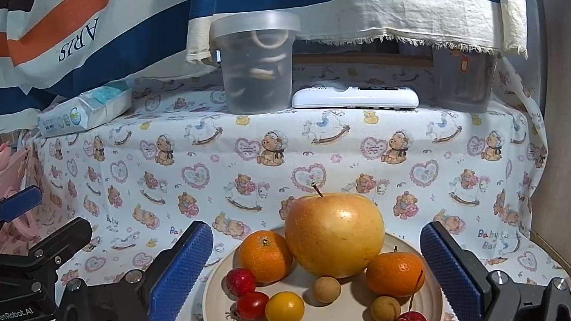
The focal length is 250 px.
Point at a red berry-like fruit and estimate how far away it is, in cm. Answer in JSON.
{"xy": [240, 283], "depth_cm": 18.1}
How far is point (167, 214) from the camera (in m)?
0.28
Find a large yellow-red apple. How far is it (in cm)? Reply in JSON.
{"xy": [333, 233], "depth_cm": 18.5}
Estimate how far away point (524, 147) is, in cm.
25.3
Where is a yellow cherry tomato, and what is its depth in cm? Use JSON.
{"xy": [284, 310], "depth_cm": 15.6}
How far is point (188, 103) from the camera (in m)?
0.34
